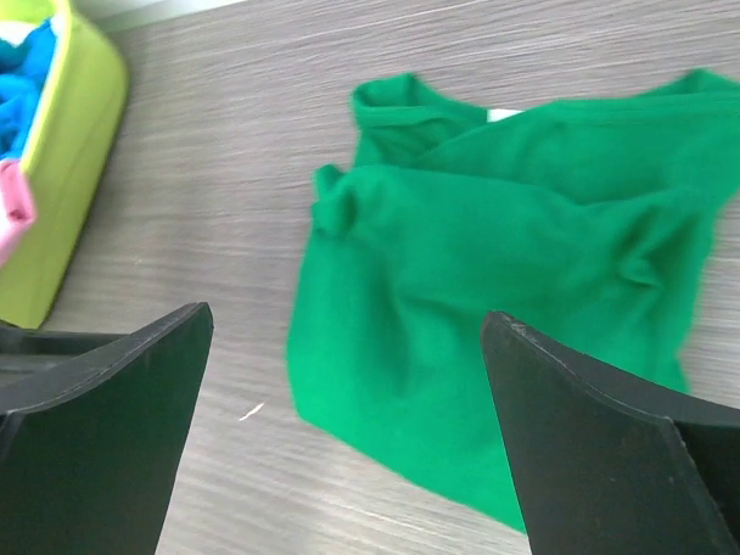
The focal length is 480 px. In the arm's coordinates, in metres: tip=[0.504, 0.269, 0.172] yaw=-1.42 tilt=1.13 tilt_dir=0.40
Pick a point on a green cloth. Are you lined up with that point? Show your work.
Green cloth: at (633, 166)
Going straight down, the gripper lands at: (440, 334)
Gap right in the image ≈ 0.092 m
Gap up in the image ≈ 0.080 m
Image right, in the arm's axes = (cos(yaw), sin(yaw)) = (cos(-1.42), sin(-1.42)) = (0.150, -0.989)
Image up, in the arm's axes = (-sin(yaw), cos(yaw)) = (0.989, 0.150)
Move = gap right × image right + gap up × image up = 0.092 × (0.150, -0.989) + 0.080 × (0.989, 0.150) = (0.093, -0.079) m
New position = tip + move = (0.504, 0.269) + (0.093, -0.079) = (0.597, 0.190) m
Distance to move = √(0.093² + (-0.079)²) = 0.122 m
Lined up (within 0.02 m)? 0.122 ≥ 0.02, so no
